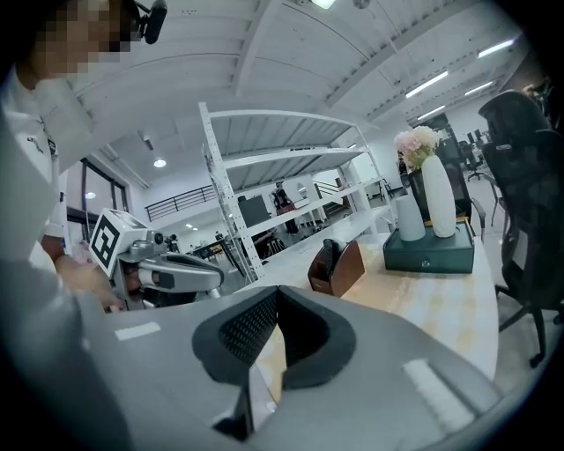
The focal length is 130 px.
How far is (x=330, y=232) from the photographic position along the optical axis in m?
1.44

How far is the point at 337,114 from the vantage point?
2.47 metres

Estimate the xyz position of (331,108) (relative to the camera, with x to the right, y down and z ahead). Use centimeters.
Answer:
(113.2, -242.3, 227.4)

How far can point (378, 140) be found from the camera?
12.092 feet

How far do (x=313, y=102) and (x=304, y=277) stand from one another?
9.596ft

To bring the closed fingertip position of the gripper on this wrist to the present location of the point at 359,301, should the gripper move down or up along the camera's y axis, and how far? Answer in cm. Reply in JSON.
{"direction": "down", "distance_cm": 15.3}

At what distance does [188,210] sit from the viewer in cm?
551.5

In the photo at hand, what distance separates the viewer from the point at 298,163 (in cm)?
125.6

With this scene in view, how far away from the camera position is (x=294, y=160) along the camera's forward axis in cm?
114.8

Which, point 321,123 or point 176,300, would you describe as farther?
point 321,123

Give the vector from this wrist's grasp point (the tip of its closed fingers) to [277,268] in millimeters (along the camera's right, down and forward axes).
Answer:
(-12, 314, 880)

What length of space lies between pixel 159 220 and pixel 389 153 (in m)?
9.83

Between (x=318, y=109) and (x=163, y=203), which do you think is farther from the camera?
(x=163, y=203)

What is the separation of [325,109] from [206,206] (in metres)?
5.96

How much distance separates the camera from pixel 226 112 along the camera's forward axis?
76.5 centimetres

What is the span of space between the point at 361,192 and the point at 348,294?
7.121 feet

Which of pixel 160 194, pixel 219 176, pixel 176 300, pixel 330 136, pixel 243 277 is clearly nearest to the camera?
pixel 176 300

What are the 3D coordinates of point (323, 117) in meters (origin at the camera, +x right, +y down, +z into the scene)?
(0.490, -1.141, 1.219)

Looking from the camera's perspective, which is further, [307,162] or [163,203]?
[163,203]

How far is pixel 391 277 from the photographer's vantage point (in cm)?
29.3

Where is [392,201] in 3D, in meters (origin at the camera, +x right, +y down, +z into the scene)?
(3.302, -0.562, 3.189)

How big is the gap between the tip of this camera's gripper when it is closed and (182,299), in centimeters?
15.7

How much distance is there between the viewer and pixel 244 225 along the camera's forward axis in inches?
28.59

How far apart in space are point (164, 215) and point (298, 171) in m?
6.59

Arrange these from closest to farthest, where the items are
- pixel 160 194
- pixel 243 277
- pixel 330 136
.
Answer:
pixel 330 136
pixel 243 277
pixel 160 194

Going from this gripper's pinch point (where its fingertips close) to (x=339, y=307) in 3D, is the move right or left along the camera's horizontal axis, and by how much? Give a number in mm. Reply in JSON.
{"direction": "right", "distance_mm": 39}

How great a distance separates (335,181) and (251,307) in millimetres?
5504
